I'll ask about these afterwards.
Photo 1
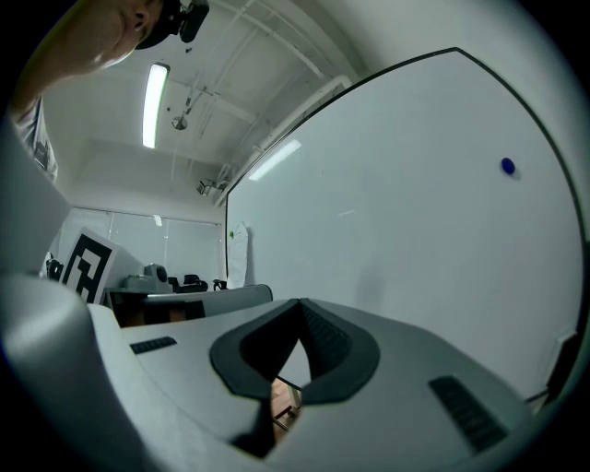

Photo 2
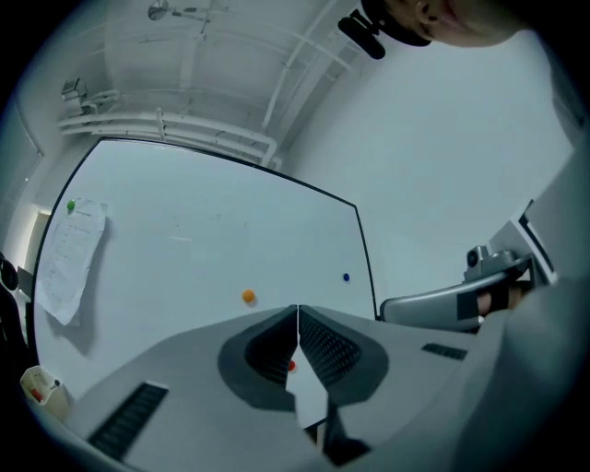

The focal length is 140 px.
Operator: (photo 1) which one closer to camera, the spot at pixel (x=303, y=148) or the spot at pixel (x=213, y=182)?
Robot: The spot at pixel (x=303, y=148)
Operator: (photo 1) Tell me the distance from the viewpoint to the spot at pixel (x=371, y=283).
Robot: 24 centimeters
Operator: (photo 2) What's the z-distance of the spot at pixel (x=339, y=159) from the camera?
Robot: 97 centimeters
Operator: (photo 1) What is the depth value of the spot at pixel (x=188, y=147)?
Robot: 213 centimeters
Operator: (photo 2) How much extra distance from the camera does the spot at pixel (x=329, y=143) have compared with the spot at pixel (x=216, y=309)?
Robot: 86 centimeters
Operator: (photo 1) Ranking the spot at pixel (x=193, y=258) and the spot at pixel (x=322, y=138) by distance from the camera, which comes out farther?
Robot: The spot at pixel (x=193, y=258)
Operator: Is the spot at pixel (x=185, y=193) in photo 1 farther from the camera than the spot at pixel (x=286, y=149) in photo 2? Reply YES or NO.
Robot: YES
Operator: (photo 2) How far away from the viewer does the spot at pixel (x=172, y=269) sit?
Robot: 24 centimeters
